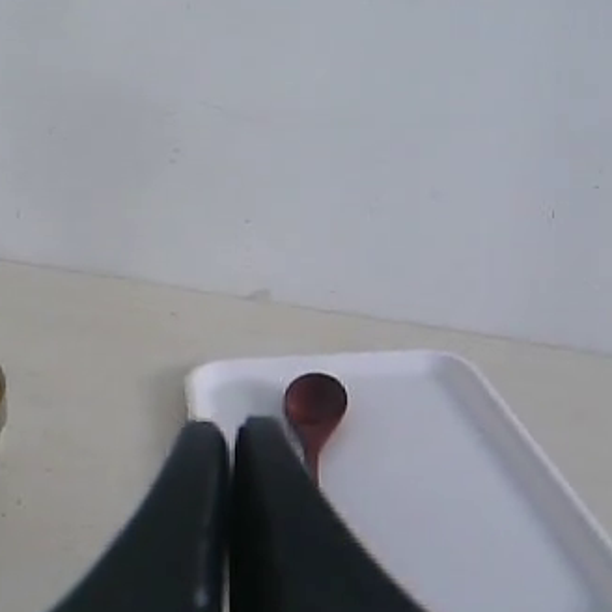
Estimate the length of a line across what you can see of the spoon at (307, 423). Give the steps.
Real size ≈ 3.1 cm
Endpoints: (284, 414), (331, 432)
Size in pixels = sqrt((331 - 284)^2 + (432 - 414)^2) = 50 px
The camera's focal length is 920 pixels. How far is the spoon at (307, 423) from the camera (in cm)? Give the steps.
Distance from the camera = focal length * real size / size in pixels = 920 * 3.1 / 50 = 57.0 cm
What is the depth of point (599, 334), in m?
0.67
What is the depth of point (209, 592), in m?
0.08
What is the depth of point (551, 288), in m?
0.67
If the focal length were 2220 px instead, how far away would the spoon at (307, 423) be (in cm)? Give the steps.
Distance from the camera = focal length * real size / size in pixels = 2220 * 3.1 / 50 = 137.6 cm
